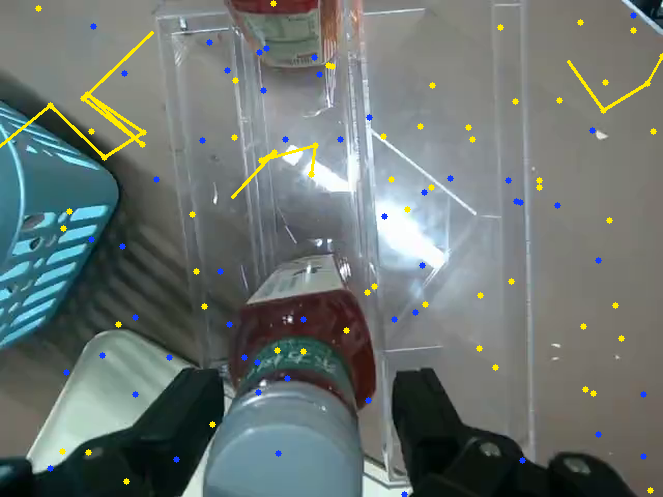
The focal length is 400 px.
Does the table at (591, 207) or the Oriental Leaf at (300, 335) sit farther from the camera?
The table

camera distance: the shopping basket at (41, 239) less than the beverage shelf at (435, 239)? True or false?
True

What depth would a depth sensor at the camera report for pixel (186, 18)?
34.2 centimetres

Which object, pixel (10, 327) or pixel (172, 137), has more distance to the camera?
Pixel (172, 137)

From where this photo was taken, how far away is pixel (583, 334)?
38.0 centimetres

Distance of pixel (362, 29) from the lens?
34.5 centimetres

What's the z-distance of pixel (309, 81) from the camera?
34.9 centimetres

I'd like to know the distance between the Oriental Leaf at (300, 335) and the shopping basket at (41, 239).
21.1 centimetres

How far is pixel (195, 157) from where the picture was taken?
35.6 centimetres

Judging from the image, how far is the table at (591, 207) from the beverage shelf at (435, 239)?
14.6 centimetres

